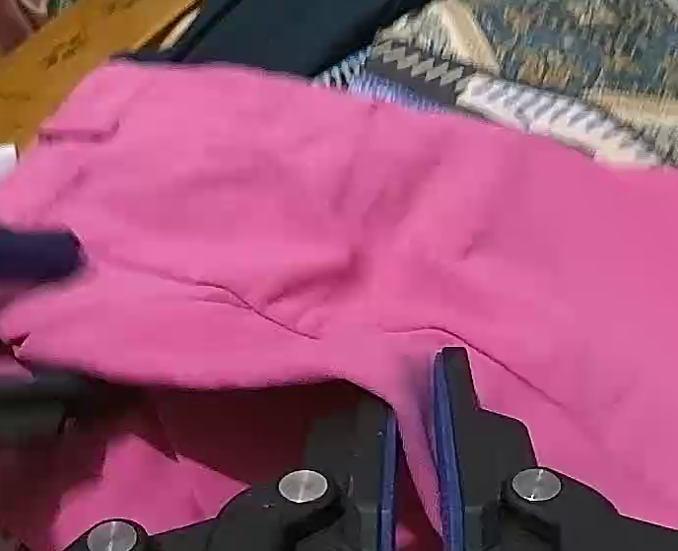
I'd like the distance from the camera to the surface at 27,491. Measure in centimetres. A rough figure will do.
15 cm
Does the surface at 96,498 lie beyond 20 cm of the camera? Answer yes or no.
No
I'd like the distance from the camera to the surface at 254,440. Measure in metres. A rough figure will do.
0.14 m
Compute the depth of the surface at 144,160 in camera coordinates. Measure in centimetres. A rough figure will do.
21 cm
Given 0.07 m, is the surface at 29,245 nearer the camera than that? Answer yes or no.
No
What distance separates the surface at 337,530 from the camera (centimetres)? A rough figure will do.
8 cm
